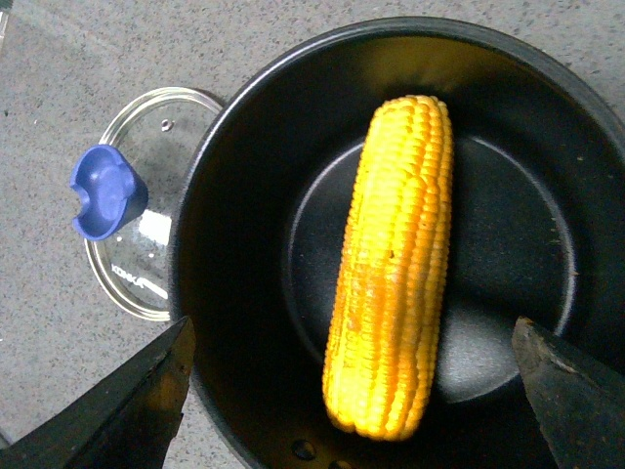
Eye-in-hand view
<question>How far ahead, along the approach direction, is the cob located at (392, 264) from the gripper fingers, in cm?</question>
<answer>6.3cm</answer>
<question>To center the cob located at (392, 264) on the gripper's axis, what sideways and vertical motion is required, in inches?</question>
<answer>1.0in to the right, then 0.9in down</answer>
